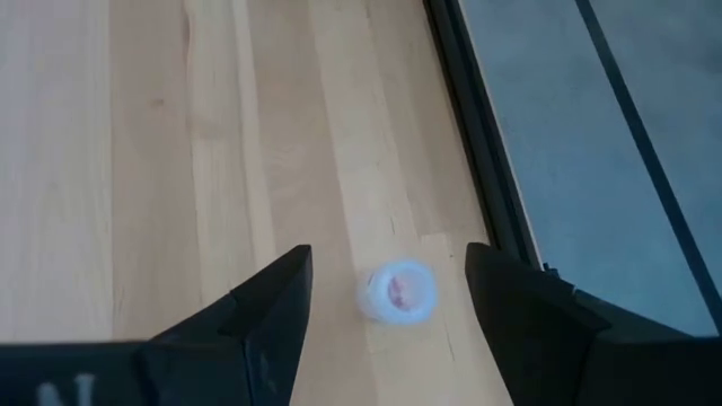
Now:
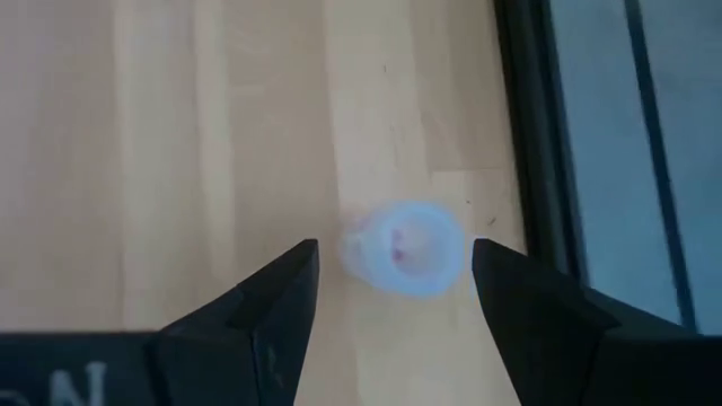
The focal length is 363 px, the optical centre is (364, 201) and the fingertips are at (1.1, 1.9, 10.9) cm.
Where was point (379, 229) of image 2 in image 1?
[381, 279]
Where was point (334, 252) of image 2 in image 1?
[354, 303]
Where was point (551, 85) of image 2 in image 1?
[498, 161]
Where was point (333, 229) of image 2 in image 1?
[351, 286]
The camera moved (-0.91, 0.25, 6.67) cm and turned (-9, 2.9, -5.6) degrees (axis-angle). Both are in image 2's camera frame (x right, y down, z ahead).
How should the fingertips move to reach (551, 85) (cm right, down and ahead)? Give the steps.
Match in image 1: (498, 161)
Lens distortion: small
Without the rotation = (498, 161) rotated by (9, -2.9, 5.6) degrees = (487, 116)
Disparity in x = 487 - 551 = -64 px
Pixels from centre = 487 - 364 = 123 px
Depth = (focal length * move right - pixels from centre * move ahead) / disparity = (363 * (-0.91) - 123 * 6.67) / (-64) = (-330.33 - 820.41) / (-64) = -1150.74 / (-64) = 18.0 cm
Right of the camera = (x - centre x) * depth / focal length = (551 - 364) * 18.0 / 363 = 9.3 cm
Down from the camera = (y - centre y) * depth / focal length = (85 - 201) * 18.0 / 363 = -5.8 cm
From the fingertips = (right, down, depth) - fingertips = (9.3, -5.8, 18.0) - (1.1, 1.9, 10.9) = (8.2, -7.7, 7.1) cm
Between the fingers? no
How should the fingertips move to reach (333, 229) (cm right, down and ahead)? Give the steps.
Match in image 1: (351, 286)
Lens distortion: small
Without the rotation = (351, 286) rotated by (9, -2.9, 5.6) degrees = (328, 225)
Disparity in x = 328 - 333 = -5 px, too small to triangulate
Depth ≈ 16.9 cm
Right of the camera = (x - centre x) * depth / focal length = (333 - 364) * 16.9 / 363 = -1.4 cm
Down from the camera = (y - centre y) * depth / focal length = (229 - 201) * 16.9 / 363 = 1.3 cm
From the fingertips = (right, down, depth) - fingertips = (-1.4, 1.3, 16.9) - (1.1, 1.9, 10.9) = (-2.5, -0.6, 6.0) cm
Between the fingers? no
